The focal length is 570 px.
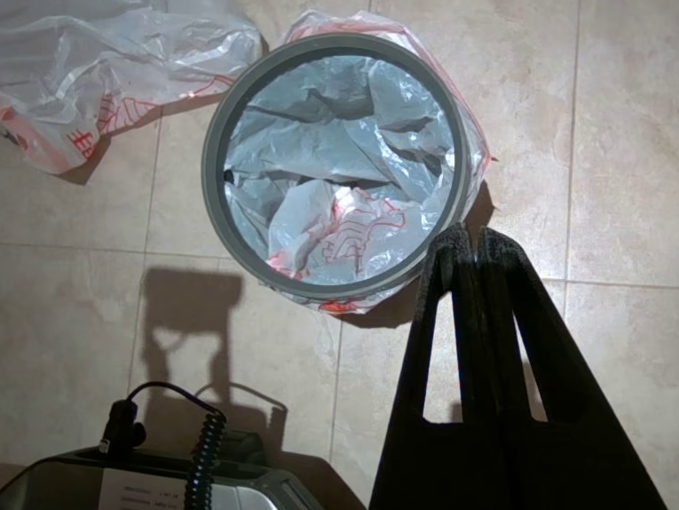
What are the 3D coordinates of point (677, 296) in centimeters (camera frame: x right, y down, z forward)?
(45.0, 5.4, 69.5)

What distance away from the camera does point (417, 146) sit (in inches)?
24.21

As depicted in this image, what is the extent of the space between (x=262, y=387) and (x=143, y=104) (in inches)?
17.67

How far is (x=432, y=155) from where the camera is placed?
1.997ft

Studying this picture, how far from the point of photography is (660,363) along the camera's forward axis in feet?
2.275

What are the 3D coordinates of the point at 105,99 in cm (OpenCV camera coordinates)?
(-33.3, -22.5, 88.1)

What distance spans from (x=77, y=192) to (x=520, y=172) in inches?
26.31

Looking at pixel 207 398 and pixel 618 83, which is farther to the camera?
pixel 207 398

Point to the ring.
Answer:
(215,151)

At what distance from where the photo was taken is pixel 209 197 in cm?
57.2

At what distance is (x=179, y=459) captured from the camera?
0.606 meters

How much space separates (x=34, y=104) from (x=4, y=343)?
1.211 feet

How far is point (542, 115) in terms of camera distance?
76.2 centimetres

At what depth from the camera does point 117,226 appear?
0.914m

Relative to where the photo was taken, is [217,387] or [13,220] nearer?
[217,387]

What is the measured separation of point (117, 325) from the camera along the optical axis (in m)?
0.900

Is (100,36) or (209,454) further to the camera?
(100,36)

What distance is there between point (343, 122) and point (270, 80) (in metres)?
0.115
